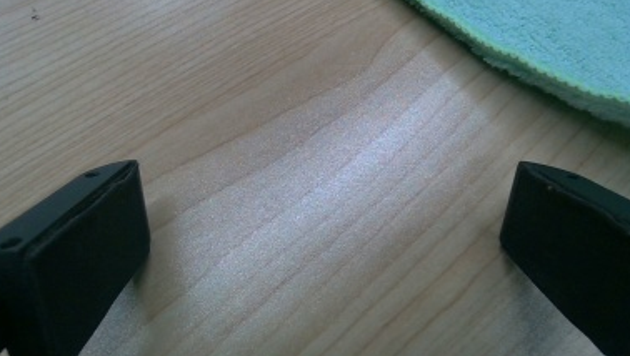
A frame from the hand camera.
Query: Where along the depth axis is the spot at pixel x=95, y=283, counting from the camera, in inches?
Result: About 2.6 inches.
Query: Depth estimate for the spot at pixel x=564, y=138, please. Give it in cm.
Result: About 11.3 centimetres.
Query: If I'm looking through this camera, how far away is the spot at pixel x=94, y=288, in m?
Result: About 0.066 metres.
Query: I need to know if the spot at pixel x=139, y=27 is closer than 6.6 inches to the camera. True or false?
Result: True.
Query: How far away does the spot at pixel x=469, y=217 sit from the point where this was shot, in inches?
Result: About 4.0 inches.
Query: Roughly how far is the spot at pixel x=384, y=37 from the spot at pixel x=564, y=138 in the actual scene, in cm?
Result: About 6.5 centimetres.
